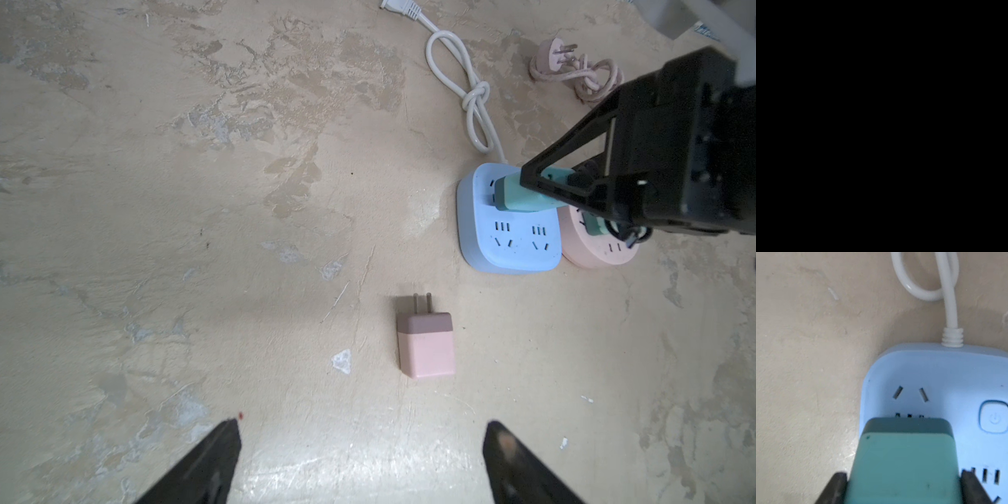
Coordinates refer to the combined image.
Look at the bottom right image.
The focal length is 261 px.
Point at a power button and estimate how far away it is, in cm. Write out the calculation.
Position in the image: (994, 418)
Edge pixels: (994, 400), (994, 433)
Apparent size = 433 − 400 = 33 px
Actual size ≈ 1.7 cm
Depth = focal length × actual size ÷ apparent size = 261 × 1.7 ÷ 33 = 13.4 cm
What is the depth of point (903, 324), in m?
0.163
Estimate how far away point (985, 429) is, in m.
0.136
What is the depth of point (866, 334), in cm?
16.6
